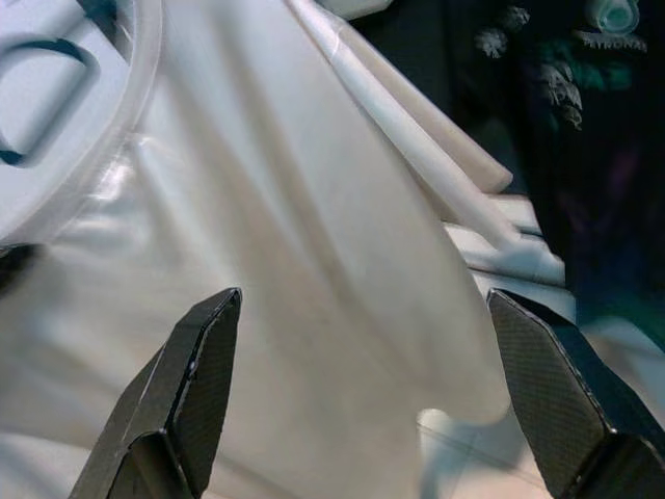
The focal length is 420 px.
Relative to the camera, the surface at [200, 456] sits at a depth of 7.8 cm.
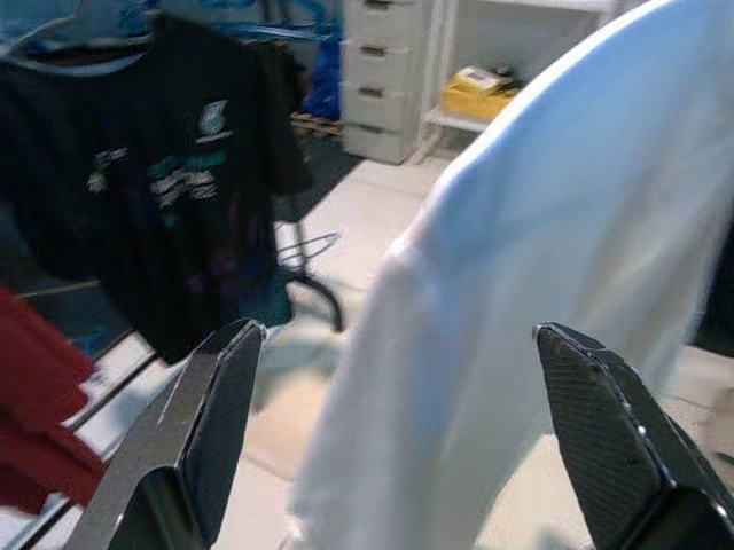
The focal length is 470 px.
Relative to the camera, the surface at [630, 516] sits at a depth of 7.2 cm.
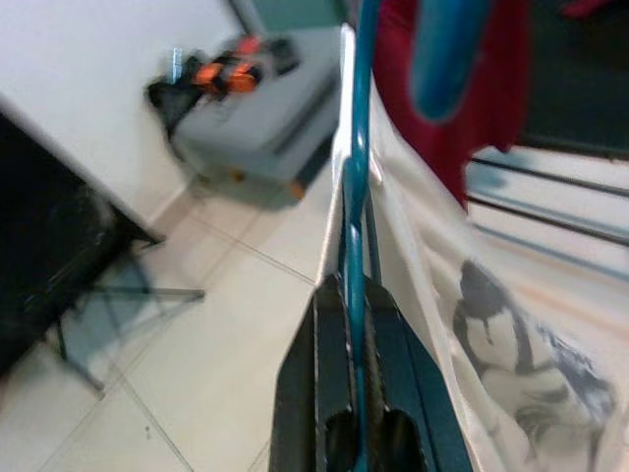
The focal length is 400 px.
Relative to the camera, the surface at [511, 239] sits at a depth of 87.2 cm.
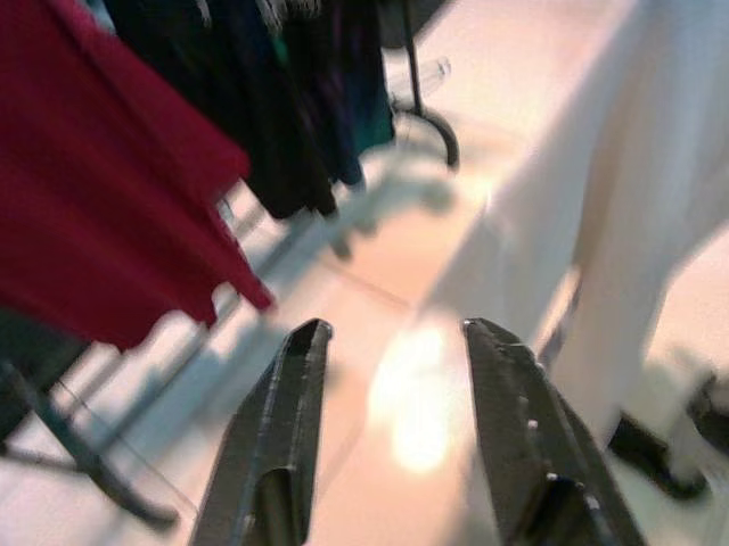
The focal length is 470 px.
Relative to the camera, the surface at [106, 55] sits at a depth of 38.5 cm.
